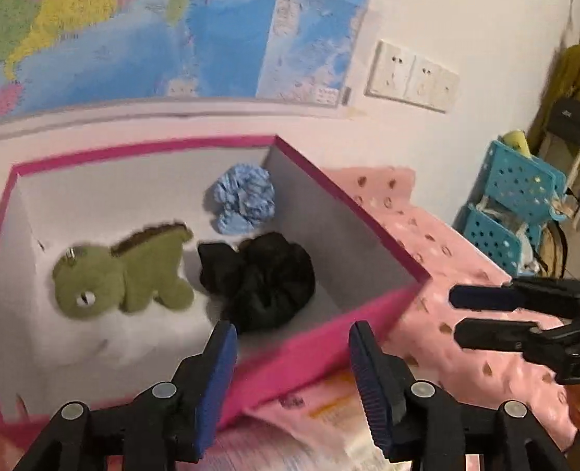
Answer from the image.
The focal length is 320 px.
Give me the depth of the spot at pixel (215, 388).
8.2cm
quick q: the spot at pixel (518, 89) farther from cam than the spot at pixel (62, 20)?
Yes
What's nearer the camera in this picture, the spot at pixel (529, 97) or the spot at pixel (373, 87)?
The spot at pixel (373, 87)
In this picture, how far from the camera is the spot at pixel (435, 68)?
46.5cm
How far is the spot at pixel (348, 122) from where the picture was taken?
44.8cm
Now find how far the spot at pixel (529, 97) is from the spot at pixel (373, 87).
77.6cm
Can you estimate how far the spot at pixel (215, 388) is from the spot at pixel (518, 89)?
103.0cm
